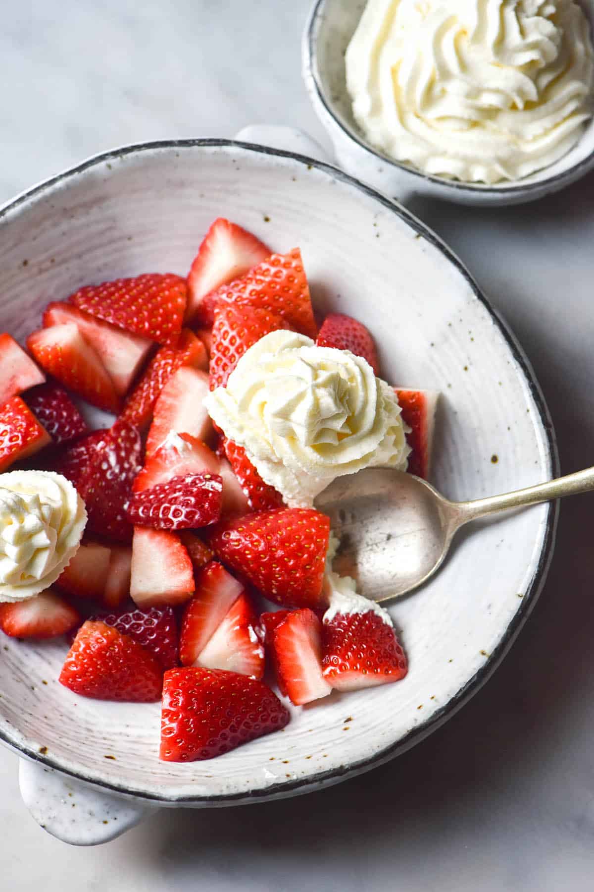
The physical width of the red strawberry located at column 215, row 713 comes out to 0.023 meters.
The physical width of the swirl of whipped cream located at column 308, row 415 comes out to 0.052 meters.
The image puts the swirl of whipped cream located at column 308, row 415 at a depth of 0.331 meters.
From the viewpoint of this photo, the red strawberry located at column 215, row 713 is 0.342 meters away.
